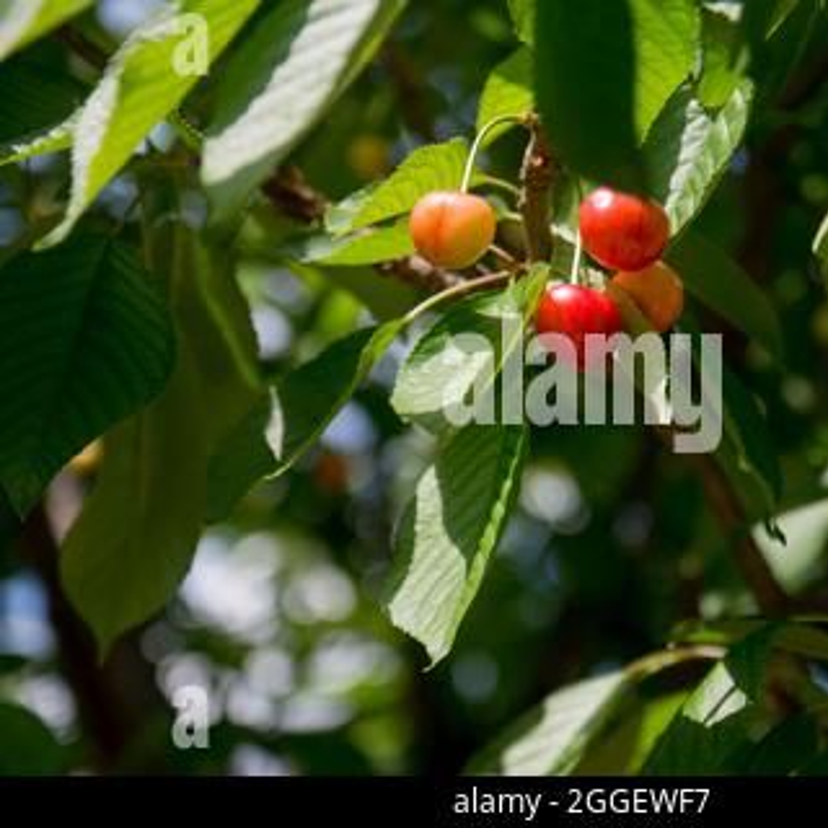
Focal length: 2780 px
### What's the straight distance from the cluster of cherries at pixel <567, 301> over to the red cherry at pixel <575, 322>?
0.6 centimeters

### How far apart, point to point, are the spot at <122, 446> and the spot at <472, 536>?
20.6 centimeters

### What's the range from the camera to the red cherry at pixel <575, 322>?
62.9 centimeters

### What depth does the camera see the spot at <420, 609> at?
62.5 centimeters

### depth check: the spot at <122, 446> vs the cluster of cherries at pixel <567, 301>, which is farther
the spot at <122, 446>

